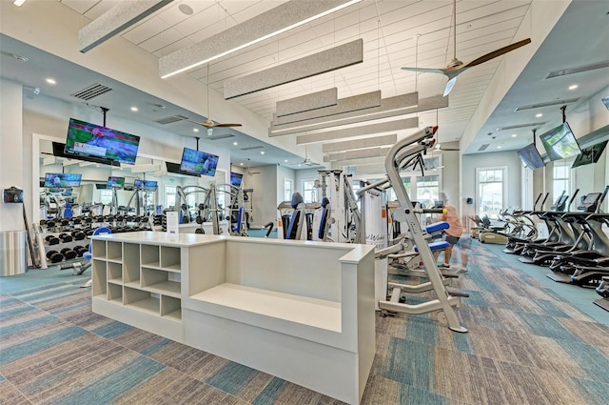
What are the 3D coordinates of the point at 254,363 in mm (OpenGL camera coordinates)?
(-411, -1325, -2086)

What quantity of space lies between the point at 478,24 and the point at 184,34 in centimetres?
500

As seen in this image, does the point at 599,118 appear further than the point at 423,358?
Yes

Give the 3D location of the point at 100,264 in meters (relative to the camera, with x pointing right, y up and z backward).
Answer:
(-2.64, -0.80, -3.28)

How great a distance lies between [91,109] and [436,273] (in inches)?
320

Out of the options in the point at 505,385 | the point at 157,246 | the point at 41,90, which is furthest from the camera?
the point at 41,90

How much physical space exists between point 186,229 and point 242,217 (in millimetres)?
2582

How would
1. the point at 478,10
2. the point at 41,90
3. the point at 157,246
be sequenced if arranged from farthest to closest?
the point at 41,90 → the point at 478,10 → the point at 157,246

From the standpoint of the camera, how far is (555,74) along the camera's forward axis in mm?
4289

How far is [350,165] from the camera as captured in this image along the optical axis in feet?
43.9

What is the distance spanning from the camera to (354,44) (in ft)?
11.4

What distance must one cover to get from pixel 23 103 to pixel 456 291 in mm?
8941

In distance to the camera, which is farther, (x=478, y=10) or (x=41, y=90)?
(x=41, y=90)

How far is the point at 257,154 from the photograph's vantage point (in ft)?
36.1

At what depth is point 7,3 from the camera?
11.0 feet

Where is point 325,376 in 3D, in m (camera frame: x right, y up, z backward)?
(0.15, -1.23, -1.78)

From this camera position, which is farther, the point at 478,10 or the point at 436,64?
the point at 436,64

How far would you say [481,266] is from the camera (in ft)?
17.9

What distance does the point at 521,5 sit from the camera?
378cm

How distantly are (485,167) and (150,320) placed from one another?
41.4ft

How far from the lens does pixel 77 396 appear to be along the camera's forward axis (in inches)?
69.8

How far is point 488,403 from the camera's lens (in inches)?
66.9

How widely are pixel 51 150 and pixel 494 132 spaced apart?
11.8 m
